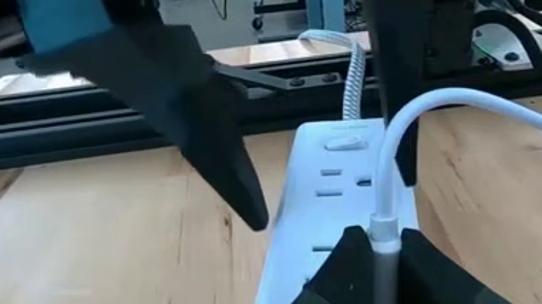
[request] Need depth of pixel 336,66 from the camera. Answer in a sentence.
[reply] From the lens, pixel 336,66 is about 323 mm away.
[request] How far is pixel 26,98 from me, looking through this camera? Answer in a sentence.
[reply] Seen from the camera, pixel 26,98 lies at a depth of 344 mm.
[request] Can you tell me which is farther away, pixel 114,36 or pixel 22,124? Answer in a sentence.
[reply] Between pixel 114,36 and pixel 22,124, the one lying at greater depth is pixel 22,124.
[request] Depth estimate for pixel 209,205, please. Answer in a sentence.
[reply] Pixel 209,205 has a depth from the camera of 234 mm.
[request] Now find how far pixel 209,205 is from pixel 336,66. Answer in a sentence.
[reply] The estimated distance from pixel 209,205 to pixel 336,66 is 146 mm.
